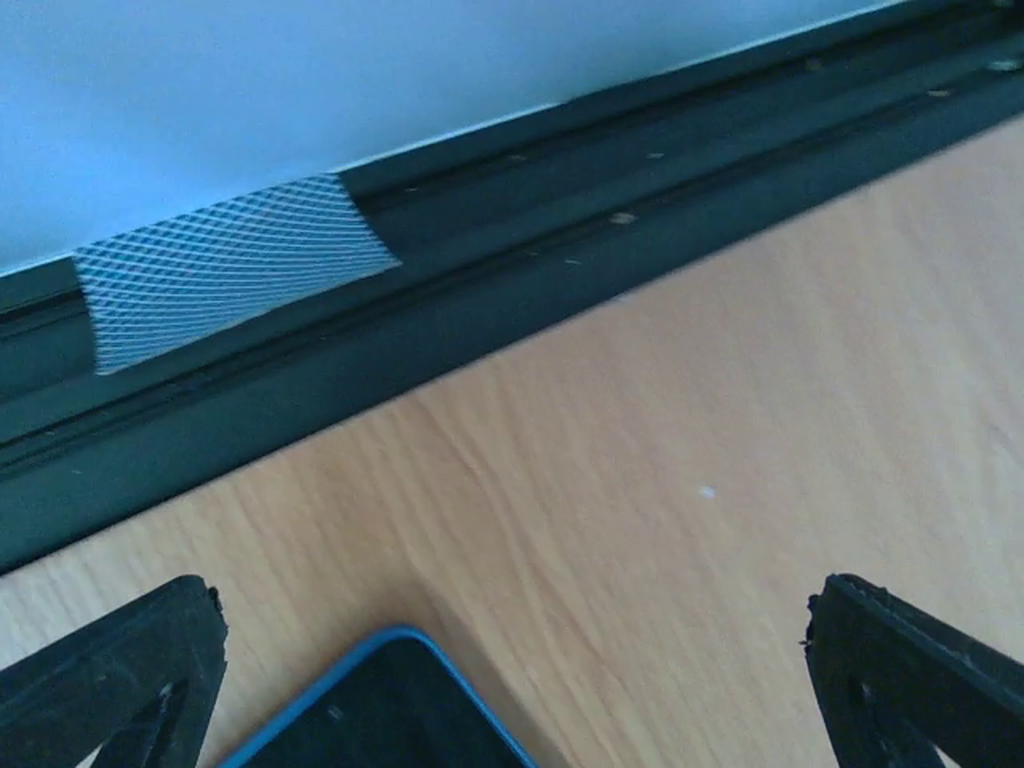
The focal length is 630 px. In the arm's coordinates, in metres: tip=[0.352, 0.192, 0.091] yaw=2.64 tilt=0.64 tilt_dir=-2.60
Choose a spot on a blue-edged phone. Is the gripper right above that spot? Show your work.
Blue-edged phone: at (391, 714)
Spot straight below the gripper: (411, 545)
Offset right in the picture ≈ -0.007 m
Offset up in the picture ≈ -0.040 m
Picture right, in the arm's axes = (cos(yaw), sin(yaw)) = (cos(2.64), sin(2.64)) = (-0.877, 0.481)
Picture up, in the arm's axes = (-sin(yaw), cos(yaw)) = (-0.481, -0.877)
Move = offset right × picture right + offset up × picture up = -0.007 × (-0.877, 0.481) + (-0.040) × (-0.481, -0.877) = (0.025, 0.032) m
Target = tip + move = (0.352, 0.192) + (0.025, 0.032) = (0.377, 0.224) m
Distance to move = √(0.025² + 0.032²) = 0.041 m
Lined up (within 0.02 m)? 0.041 ≥ 0.02, so no
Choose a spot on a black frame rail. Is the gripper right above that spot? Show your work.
Black frame rail: at (480, 272)
Spot straight below the gripper: (411, 545)
Offset right in the picture ≈ 0.022 m
Offset up in the picture ≈ 0.080 m
Picture right, in the arm's axes = (cos(yaw), sin(yaw)) = (cos(2.64), sin(2.64)) = (-0.877, 0.481)
Picture up, in the arm's axes = (-sin(yaw), cos(yaw)) = (-0.481, -0.877)
Move = offset right × picture right + offset up × picture up = 0.022 × (-0.877, 0.481) + 0.080 × (-0.481, -0.877) = (-0.058, -0.060) m
Target = tip + move = (0.352, 0.192) + (-0.058, -0.060) = (0.294, 0.132) m
Distance to move = √((-0.058)² + (-0.060)²) = 0.083 m
Lined up (within 0.02 m)? 0.083 ≥ 0.02, so no
